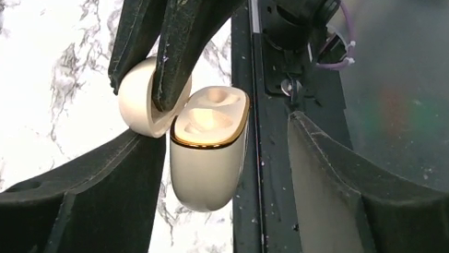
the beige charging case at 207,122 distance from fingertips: 33 mm
